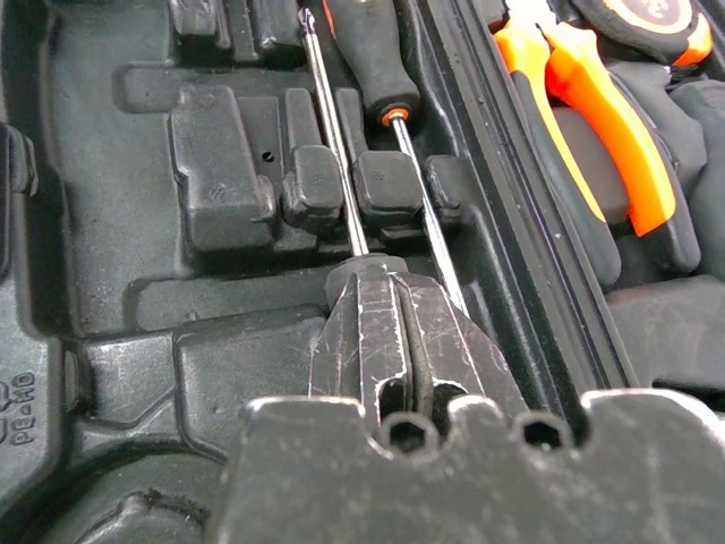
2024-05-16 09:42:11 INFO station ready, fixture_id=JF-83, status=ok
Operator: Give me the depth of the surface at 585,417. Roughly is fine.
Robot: 5 centimeters.
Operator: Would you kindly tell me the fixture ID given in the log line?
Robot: The fixture ID is JF-83.
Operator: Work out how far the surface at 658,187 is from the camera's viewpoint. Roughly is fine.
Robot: 15 centimeters.
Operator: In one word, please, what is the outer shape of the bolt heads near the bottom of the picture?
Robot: Round
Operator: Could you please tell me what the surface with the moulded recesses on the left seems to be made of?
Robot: Hard plastic
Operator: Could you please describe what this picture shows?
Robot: A dark gripper is reaching into a black tool case that holds screwdrivers, with orange-and-black handled pliers on the right.
